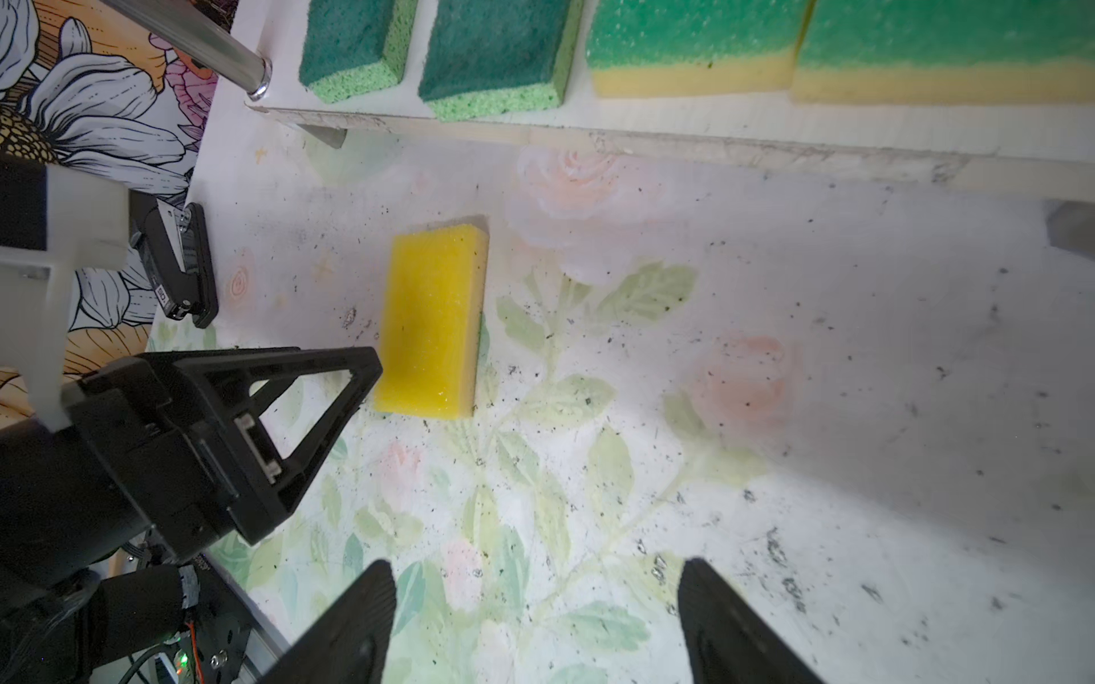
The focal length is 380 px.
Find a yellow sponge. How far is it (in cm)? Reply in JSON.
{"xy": [439, 260], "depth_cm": 24.7}
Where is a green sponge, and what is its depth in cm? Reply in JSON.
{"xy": [359, 32], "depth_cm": 20.1}
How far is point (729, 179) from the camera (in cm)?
19.2
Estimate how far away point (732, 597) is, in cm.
7.7
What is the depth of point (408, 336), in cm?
25.2
